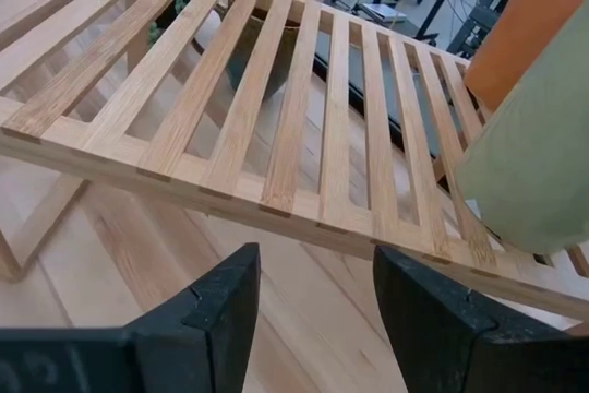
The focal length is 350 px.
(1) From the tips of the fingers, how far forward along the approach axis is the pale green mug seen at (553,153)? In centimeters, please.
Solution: 6.4 centimeters
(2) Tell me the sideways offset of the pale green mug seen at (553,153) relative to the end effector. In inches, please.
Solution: 4.5 inches right
